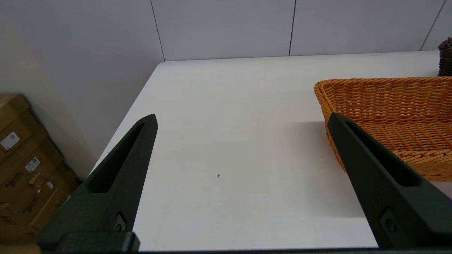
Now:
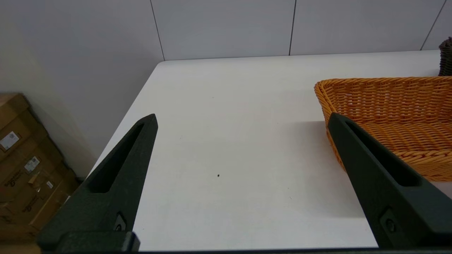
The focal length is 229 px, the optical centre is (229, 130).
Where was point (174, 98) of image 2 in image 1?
[174, 99]
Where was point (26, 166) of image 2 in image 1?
[26, 167]
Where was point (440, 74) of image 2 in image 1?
[440, 74]
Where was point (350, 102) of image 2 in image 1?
[350, 102]
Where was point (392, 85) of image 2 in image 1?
[391, 86]
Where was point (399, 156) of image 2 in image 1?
[399, 155]
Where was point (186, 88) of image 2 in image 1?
[186, 88]
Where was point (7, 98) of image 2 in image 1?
[8, 99]
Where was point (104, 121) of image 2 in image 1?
[104, 122]
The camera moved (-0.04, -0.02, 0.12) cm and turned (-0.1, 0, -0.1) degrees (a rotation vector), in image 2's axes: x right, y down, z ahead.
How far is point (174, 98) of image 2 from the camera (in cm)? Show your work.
Same point in image 1: (174, 99)
Lens distortion: small
With the camera's turn undone = (174, 99) rotated by (0.1, 0, 0.1) degrees = (174, 98)
Shift in x = 174 - 174 = 0 px, too small to triangulate
Depth ~ 55.8 cm
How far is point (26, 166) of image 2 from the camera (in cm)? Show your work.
Same point in image 1: (26, 167)
Lens distortion: small
With the camera's turn undone = (26, 167) rotated by (0.1, 0, 0.1) degrees = (26, 166)
Shift in x = 26 - 26 = 0 px, too small to triangulate
Depth ~ 87.7 cm
